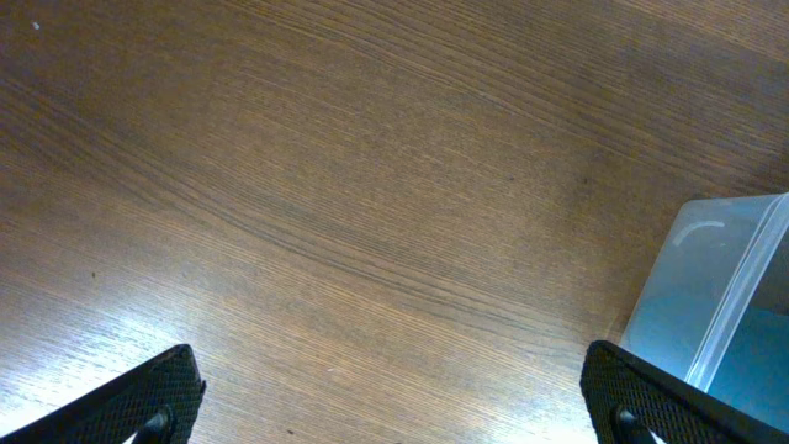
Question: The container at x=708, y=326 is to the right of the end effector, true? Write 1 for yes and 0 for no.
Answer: 1

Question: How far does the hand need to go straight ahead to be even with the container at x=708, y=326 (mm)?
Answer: 93 mm

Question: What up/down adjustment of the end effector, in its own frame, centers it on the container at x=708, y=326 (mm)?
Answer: 69 mm down

